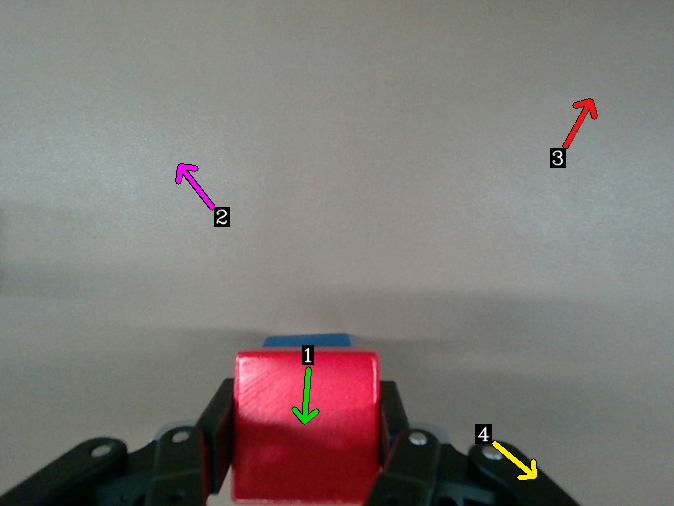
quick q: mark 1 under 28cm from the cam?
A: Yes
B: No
A: Yes
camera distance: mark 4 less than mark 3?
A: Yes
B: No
A: Yes
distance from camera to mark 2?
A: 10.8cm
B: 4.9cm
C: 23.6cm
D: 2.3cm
C: 23.6cm
